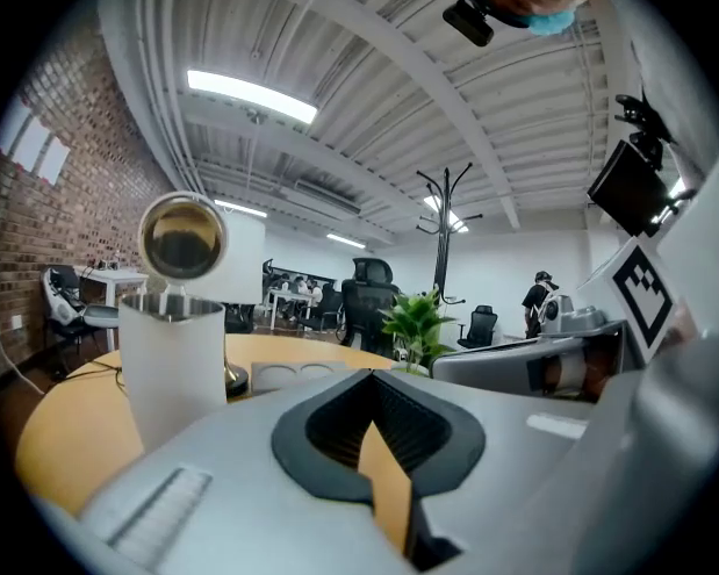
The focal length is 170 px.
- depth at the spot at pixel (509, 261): 2.69 m.
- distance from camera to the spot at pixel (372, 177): 2.49 m.
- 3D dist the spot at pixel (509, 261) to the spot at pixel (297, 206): 4.53 m.
